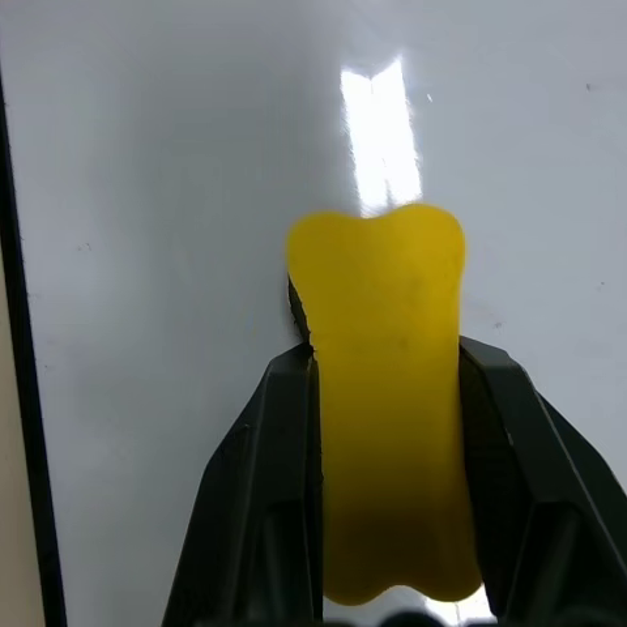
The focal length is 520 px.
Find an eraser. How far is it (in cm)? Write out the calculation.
Location: (382, 393)
Endpoints: (373, 216), (392, 587)
Apparent size = sqrt((392 - 373)^2 + (587 - 216)^2) = 371 px
True size: about 6.1 cm
Depth = focal length * true size / apparent size = 520 * 6.1 / 371 = 8.5 cm
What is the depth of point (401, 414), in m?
0.082
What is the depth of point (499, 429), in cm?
6.9
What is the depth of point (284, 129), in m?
0.123
